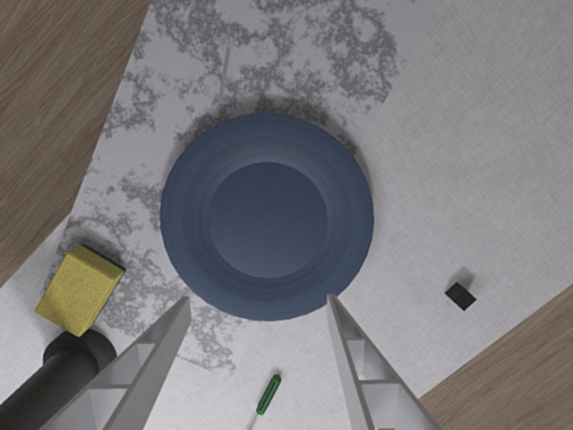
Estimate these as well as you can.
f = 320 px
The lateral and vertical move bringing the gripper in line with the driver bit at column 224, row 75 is 0.054 m left and 0.130 m up.
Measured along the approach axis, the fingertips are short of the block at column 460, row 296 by 0.238 m.
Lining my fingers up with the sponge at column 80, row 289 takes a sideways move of 0.233 m left.
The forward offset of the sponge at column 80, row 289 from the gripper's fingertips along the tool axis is 0.233 m.
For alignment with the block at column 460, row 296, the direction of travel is right.
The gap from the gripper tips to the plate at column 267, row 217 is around 0.264 m.
